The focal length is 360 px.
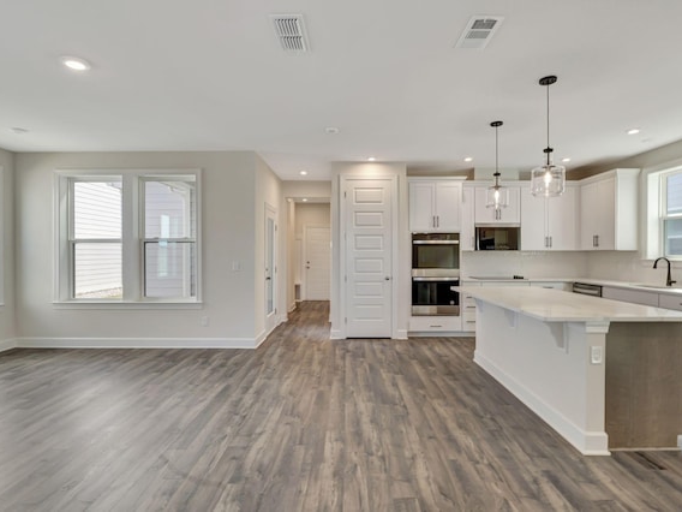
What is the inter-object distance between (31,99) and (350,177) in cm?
361

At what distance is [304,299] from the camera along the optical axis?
9.68 meters

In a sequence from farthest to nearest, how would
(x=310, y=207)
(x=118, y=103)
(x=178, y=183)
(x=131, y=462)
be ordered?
(x=310, y=207), (x=178, y=183), (x=118, y=103), (x=131, y=462)

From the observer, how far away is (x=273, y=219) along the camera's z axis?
6.11m

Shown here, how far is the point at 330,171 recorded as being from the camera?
5.89 metres

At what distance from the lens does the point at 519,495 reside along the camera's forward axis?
188 cm

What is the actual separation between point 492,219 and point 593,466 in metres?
4.04

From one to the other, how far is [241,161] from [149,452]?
3.61 meters

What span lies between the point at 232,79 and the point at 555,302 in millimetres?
3108

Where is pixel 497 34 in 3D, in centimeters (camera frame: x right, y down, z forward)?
(98, -139, 221)

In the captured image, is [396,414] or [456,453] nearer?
[456,453]

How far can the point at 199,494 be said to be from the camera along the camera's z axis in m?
1.95

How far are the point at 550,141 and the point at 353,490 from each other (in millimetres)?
4389

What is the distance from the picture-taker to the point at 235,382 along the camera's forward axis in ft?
11.9

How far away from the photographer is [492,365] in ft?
12.4

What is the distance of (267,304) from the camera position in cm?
571

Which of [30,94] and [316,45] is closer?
[316,45]

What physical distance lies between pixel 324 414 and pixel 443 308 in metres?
3.14

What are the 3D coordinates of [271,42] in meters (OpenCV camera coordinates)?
(-0.45, -1.39, 2.35)

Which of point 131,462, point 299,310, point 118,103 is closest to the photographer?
point 131,462

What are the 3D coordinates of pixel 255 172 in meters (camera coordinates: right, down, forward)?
(-1.16, -1.14, 4.93)

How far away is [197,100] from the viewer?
3274 mm

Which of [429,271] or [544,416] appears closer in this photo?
[544,416]
